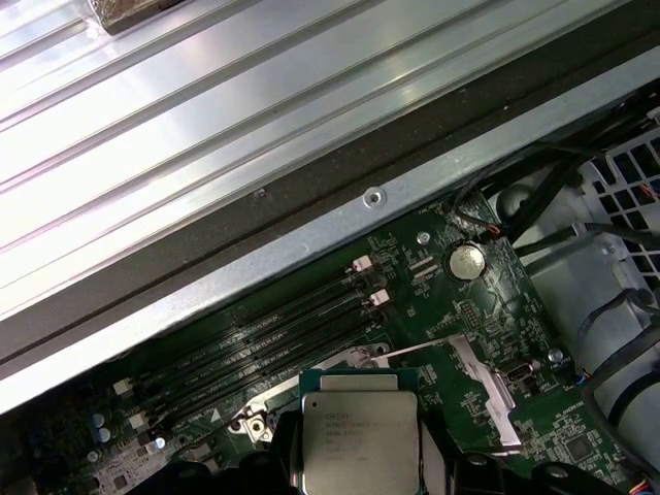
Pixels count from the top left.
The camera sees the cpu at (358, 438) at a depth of 14.7 cm.
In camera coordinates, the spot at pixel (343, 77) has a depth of 25.8 cm.
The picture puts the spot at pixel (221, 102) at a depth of 25.9 cm.
